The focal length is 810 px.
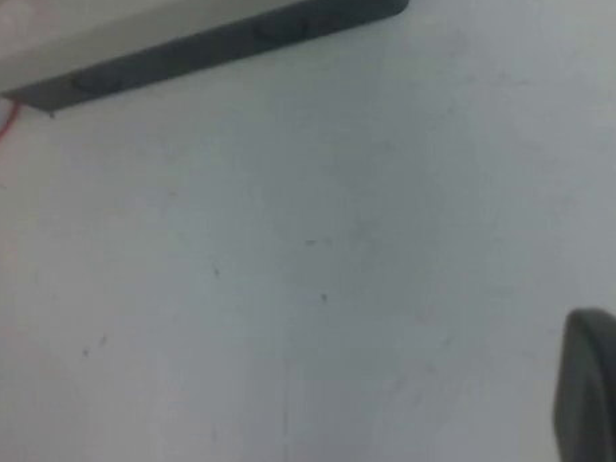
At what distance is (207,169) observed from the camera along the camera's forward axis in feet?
1.23

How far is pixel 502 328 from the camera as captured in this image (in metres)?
0.30

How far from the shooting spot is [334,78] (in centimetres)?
35.0

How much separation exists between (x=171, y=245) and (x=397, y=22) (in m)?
0.14

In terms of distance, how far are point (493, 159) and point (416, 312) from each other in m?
0.07

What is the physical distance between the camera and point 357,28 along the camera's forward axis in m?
0.35

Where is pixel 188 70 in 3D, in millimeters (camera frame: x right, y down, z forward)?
(-56, -76, 382)

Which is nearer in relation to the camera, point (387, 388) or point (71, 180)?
point (387, 388)

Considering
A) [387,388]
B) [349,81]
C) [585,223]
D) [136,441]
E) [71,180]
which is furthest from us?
[71,180]

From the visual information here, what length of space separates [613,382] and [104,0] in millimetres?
294

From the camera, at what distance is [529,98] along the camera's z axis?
0.31 meters

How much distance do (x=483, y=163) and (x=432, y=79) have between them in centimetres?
4.2

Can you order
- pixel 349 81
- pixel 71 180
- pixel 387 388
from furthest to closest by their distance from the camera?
pixel 71 180
pixel 349 81
pixel 387 388

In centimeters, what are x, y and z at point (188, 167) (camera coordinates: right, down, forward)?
(-5.6, -3.0, 37.8)

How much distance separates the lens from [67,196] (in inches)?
16.12

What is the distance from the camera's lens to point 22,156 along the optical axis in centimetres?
42.8

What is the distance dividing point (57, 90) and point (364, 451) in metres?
0.22

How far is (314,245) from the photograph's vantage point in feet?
1.12

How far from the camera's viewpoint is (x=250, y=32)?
348 millimetres

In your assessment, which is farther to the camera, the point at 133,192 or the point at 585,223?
the point at 133,192

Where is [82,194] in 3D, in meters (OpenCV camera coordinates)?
(-0.112, -0.018, 0.405)

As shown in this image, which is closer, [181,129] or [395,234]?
[395,234]

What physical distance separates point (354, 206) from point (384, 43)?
70 millimetres
